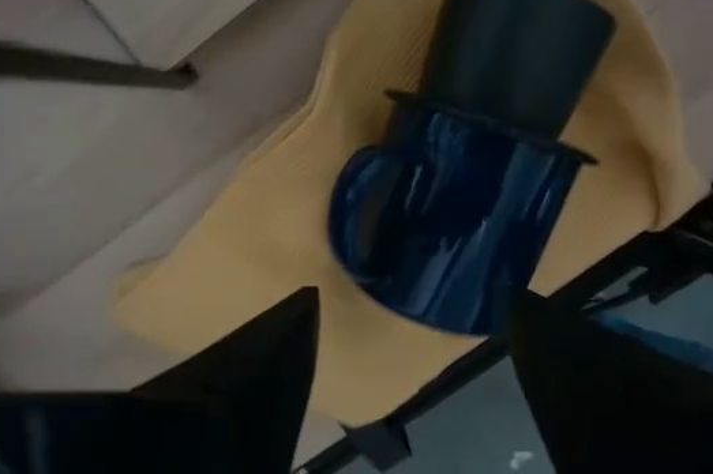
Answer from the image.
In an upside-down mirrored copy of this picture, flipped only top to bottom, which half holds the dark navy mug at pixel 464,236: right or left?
right
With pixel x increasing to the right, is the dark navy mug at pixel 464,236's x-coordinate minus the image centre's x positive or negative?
positive
